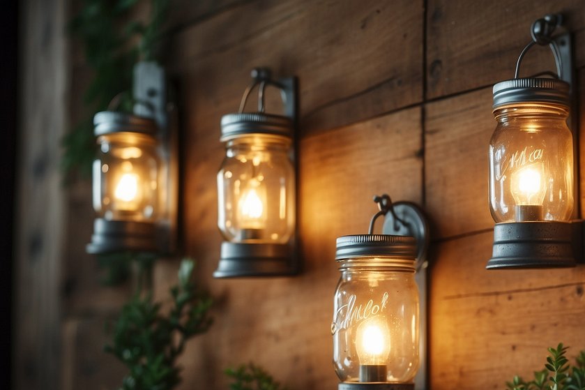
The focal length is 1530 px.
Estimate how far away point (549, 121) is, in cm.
150.8
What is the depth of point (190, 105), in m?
2.05
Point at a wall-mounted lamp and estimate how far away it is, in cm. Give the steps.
Pixel: (538, 164)
Endpoints: (538, 266), (540, 19)
Apparent span = √((540 − 538)² + (266 − 19)²) = 247 px
Actual span ≈ 24.0 cm
Depth = focal length × actual span / apparent span = 1530 × 24.0 / 247 = 148.7 cm
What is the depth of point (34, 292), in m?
2.33
